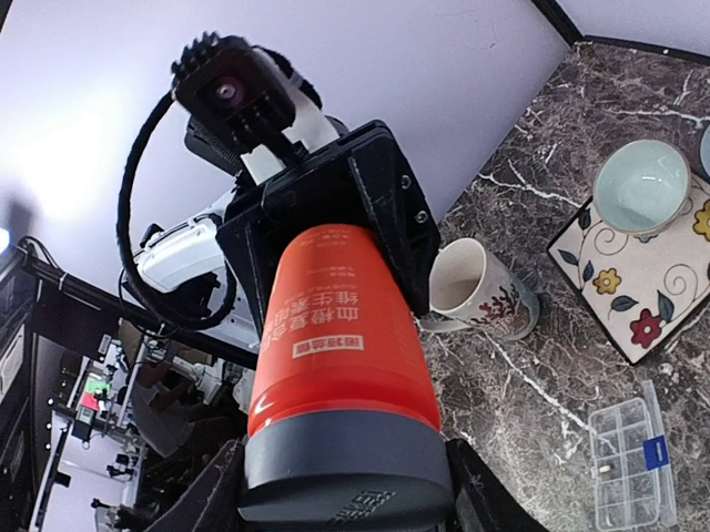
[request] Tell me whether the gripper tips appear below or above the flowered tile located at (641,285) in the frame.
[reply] below
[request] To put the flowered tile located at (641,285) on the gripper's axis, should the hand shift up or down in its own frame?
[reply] down
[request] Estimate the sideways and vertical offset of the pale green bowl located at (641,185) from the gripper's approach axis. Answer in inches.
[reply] 13.2 in right and 1.1 in up
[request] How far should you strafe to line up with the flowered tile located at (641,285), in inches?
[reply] 12.7 in right
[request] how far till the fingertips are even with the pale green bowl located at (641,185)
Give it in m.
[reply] 0.279 m
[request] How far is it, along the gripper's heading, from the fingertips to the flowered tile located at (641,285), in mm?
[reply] 226 mm
